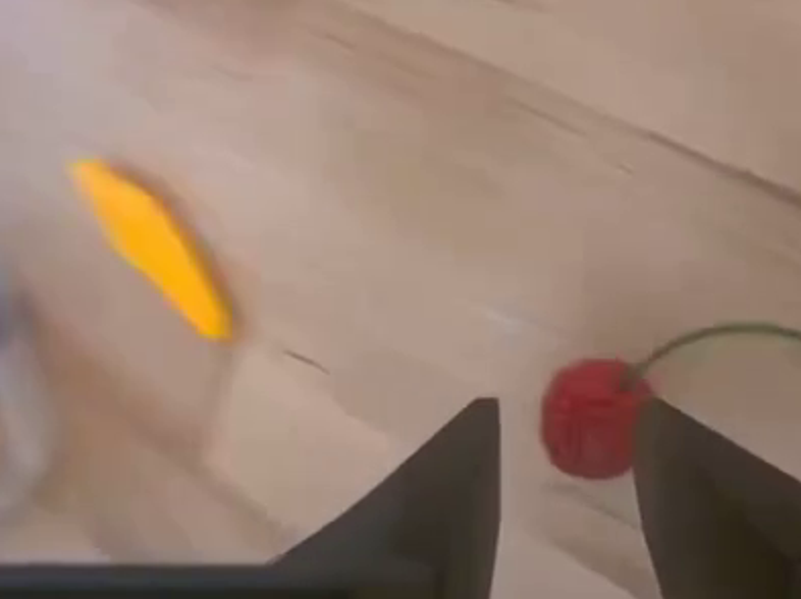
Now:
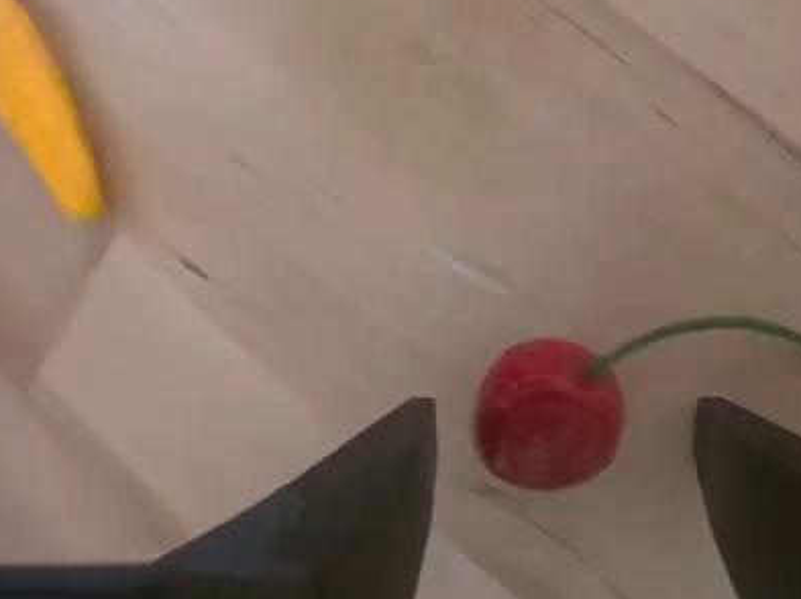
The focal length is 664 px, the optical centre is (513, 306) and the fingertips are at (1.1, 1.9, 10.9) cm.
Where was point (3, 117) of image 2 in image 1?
[150, 276]
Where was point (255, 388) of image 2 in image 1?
[367, 442]
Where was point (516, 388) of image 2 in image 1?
[569, 400]
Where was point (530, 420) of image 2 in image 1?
[583, 425]
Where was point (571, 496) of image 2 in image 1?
[623, 479]
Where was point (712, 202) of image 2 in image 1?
[691, 231]
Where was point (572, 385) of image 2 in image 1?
[612, 392]
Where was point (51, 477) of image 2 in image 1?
[224, 536]
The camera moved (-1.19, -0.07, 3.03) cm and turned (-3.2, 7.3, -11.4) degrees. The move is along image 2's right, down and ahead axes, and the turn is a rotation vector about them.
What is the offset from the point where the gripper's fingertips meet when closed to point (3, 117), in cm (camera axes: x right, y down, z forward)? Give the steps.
In image 1: (150, 276)
Lens distortion: small
With the camera's turn undone = (150, 276) rotated by (3.2, -7.3, 11.4) degrees = (47, 148)
Parallax in x = 47 - 3 = 44 px
Pixels from centre = 47 - 513 = -466 px
Depth = (focal length * move right - pixels from centre * move ahead) / parallax = (664 * (-1.19) - (-466) * 3.03) / 44 = (-790.16 - (-1411.98)) / 44 = 621.82 / 44 = 14.1 cm
Right of the camera: about -11.0 cm
Down from the camera: about -4.1 cm
From the fingertips = (right, down, depth) - fingertips = (-11.0, -4.1, 14.1) - (1.1, 1.9, 10.9) = (-12.1, -6.0, 3.2) cm
Is that point where the fingertips would close? no
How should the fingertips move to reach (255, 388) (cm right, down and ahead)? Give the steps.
In image 1: (367, 442)
Lens distortion: small, but the point shifts too little to triangulate reliably
Depth by eye: about 13.2 cm
Right of the camera = (x - centre x) * depth / focal length = (255 - 513) * 13.2 / 664 = -5.1 cm
Down from the camera = (y - centre y) * depth / focal length = (388 - 306) * 13.2 / 664 = 1.6 cm
From the fingertips = (right, down, depth) - fingertips = (-5.1, 1.6, 13.2) - (1.1, 1.9, 10.9) = (-6.2, -0.3, 2.3) cm
Is that point where the fingertips would close? no
